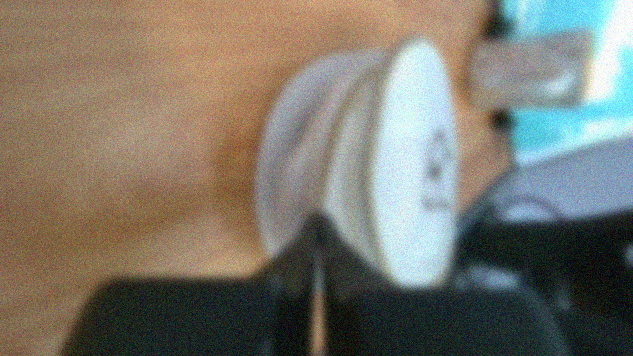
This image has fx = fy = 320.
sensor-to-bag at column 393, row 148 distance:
171 mm
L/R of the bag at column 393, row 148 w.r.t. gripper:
right
